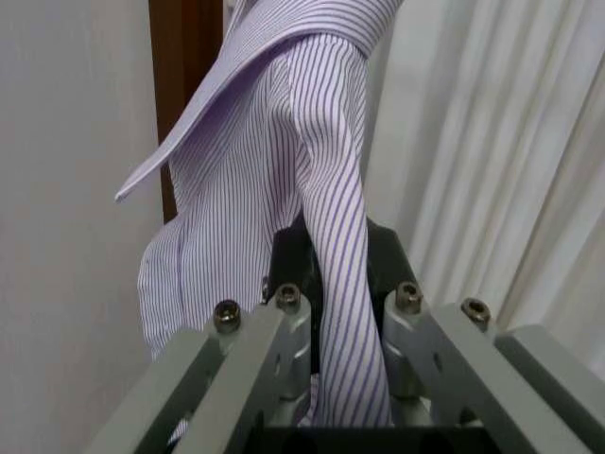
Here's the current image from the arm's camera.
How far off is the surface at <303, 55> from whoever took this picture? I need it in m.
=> 0.118
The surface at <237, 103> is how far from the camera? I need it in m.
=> 0.145
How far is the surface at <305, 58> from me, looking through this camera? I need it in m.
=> 0.117
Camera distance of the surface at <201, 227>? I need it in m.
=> 0.167
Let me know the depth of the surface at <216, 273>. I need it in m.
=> 0.167
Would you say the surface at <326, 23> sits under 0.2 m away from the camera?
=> yes
